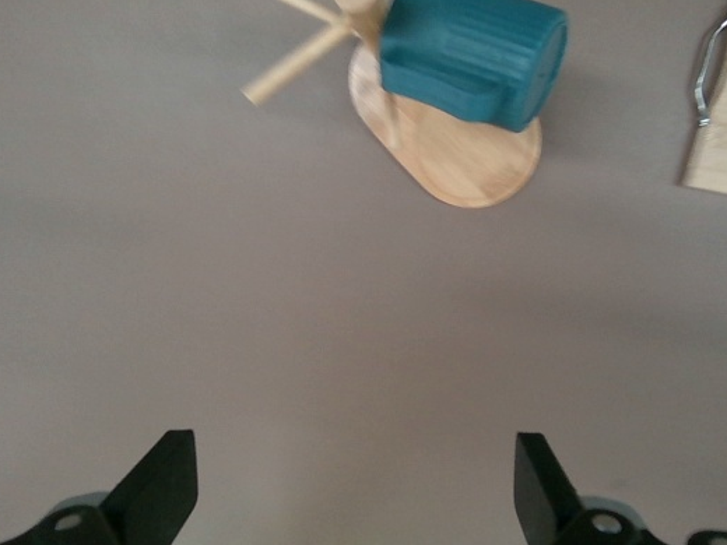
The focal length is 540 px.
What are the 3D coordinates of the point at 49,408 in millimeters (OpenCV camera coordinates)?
(-392, 170, 695)

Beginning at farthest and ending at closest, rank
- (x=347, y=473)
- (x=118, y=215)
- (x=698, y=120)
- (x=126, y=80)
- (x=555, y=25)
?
(x=347, y=473), (x=118, y=215), (x=126, y=80), (x=698, y=120), (x=555, y=25)

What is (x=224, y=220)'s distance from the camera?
612 mm

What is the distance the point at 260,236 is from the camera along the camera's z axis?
2.009ft

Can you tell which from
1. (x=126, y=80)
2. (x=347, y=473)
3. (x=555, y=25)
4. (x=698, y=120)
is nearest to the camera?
(x=555, y=25)

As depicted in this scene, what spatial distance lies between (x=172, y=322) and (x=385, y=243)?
0.881 feet

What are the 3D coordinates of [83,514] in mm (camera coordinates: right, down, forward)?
(-56, 48, 111)

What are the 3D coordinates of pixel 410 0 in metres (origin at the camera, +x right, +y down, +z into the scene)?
(0.026, -0.153, 0.300)

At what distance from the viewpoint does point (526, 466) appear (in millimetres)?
140

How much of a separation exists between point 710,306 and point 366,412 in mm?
406

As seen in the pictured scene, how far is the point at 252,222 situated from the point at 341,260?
0.11 m

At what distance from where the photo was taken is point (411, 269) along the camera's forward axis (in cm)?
60.3

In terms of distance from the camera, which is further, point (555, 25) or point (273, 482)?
point (273, 482)

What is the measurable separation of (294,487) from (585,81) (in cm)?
57.7

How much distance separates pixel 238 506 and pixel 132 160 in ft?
1.46

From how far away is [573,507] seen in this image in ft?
0.38

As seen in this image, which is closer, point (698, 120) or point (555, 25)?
point (555, 25)

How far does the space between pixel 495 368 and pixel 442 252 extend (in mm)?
150

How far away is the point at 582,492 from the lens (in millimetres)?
646

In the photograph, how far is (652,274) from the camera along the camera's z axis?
0.57 metres

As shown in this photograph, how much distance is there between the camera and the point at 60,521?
0.11 m

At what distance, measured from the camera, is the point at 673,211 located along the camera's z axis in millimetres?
557

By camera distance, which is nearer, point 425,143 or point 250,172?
point 425,143
